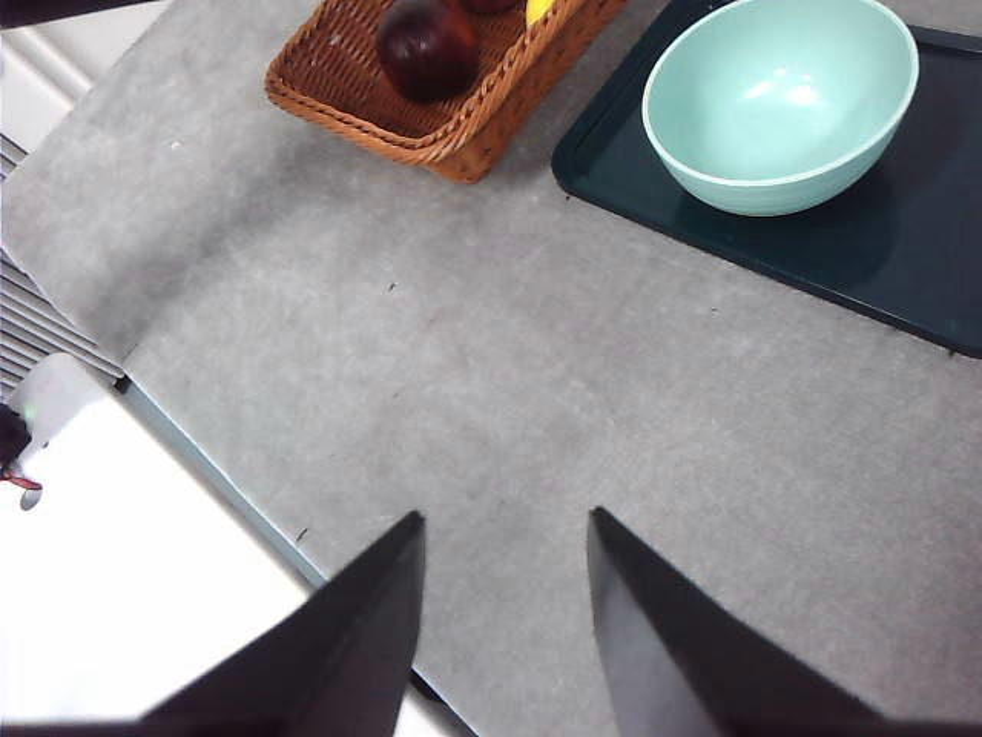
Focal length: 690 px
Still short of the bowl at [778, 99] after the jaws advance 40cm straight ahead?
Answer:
nope
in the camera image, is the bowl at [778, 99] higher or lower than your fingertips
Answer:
higher
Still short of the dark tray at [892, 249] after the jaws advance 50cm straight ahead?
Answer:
nope
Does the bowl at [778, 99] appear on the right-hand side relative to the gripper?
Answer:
yep
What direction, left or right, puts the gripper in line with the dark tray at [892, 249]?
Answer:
right
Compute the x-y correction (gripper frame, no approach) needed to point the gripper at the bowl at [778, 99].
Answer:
right 14.9cm, up 7.1cm
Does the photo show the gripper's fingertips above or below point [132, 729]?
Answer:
above
